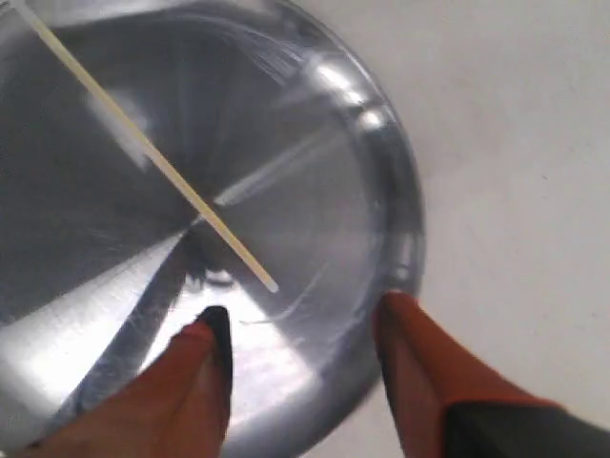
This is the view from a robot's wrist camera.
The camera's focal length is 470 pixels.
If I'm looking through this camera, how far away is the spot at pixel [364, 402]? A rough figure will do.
27 cm

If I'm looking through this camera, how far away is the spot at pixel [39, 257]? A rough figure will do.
23 cm

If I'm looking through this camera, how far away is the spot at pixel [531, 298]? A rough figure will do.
30 cm

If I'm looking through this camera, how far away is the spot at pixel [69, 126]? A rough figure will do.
23 cm

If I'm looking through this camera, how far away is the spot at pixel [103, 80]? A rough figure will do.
24 cm

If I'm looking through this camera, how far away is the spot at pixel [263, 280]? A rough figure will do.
26 cm

